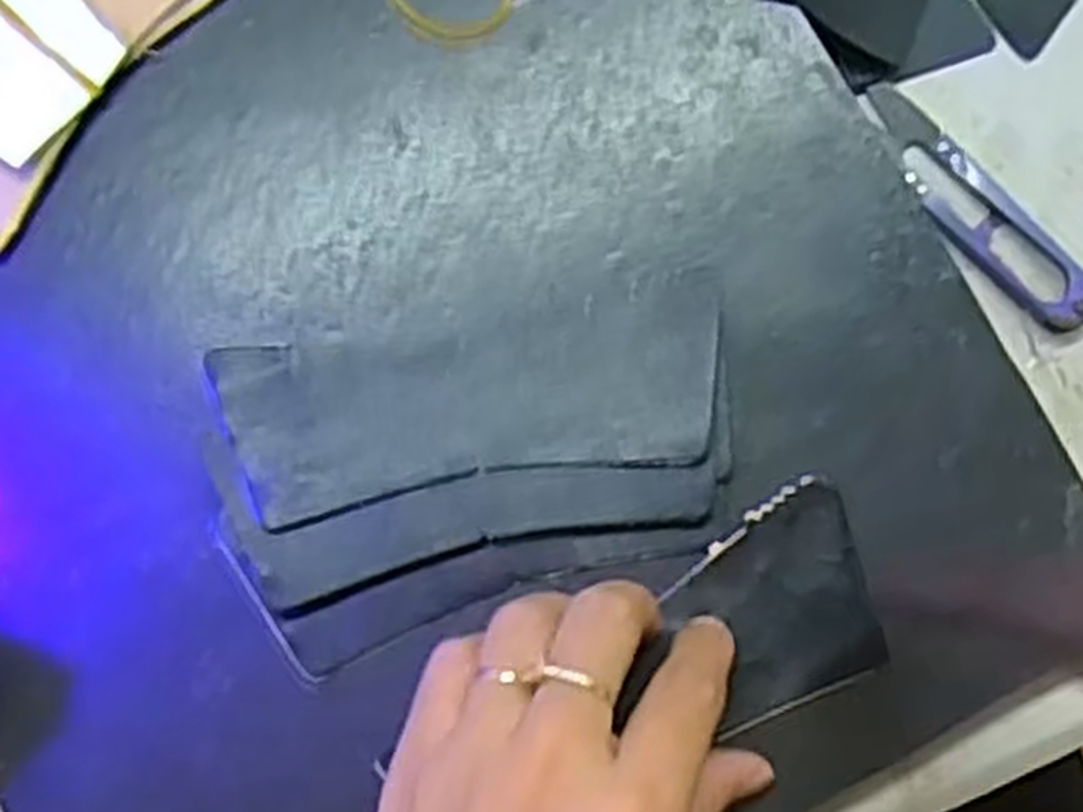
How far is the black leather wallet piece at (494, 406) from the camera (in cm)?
34.4
